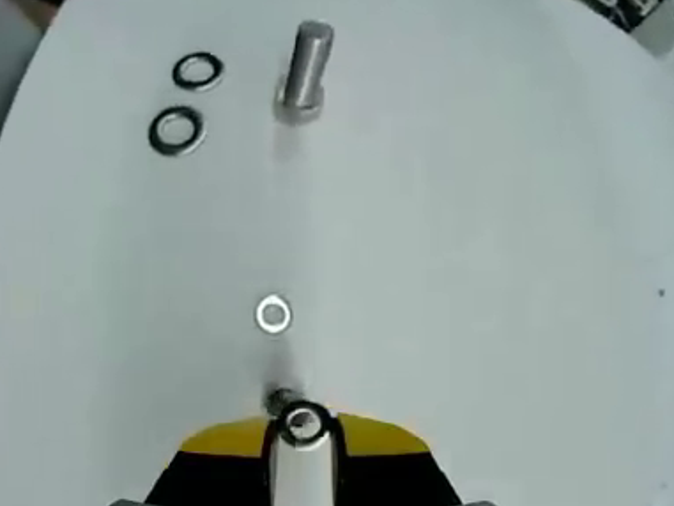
Input: From the point at x=218, y=138, how far is the point at x=368, y=121?
A) 709 mm
B) 367 mm
C) 99 mm
D) 190 mm
Output: C)
Input: I'd like the distance from the camera to the point at x=356, y=436.
A) 95 mm
B) 175 mm
C) 52 mm
Output: A)
Input: Depth to the point at x=466, y=308, please.
A) 333 mm
B) 220 mm
C) 145 mm
Output: B)
Input: From the viewpoint of this shot, is the point at x=368, y=121 under 100 mm away?
A) No
B) Yes
Output: A)
Input: Tell which is farther away: the point at x=165, y=264 or the point at x=216, y=96.
A) the point at x=216, y=96
B) the point at x=165, y=264
Output: A)
